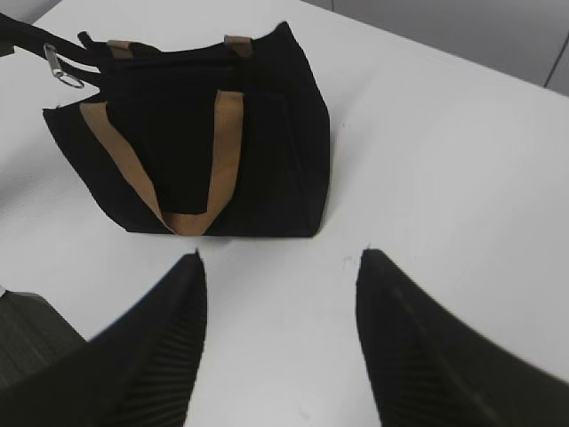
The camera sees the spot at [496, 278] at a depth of 446 mm.
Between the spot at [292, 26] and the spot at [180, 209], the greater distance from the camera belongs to the spot at [292, 26].
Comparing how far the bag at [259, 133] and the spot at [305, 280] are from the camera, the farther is the spot at [305, 280].
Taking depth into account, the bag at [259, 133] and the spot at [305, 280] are 173 mm apart.
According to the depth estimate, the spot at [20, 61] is 745 mm from the camera.
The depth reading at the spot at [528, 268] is 446 mm.
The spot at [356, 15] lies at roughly 746 mm from the camera.
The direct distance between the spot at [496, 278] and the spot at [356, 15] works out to 503 mm.
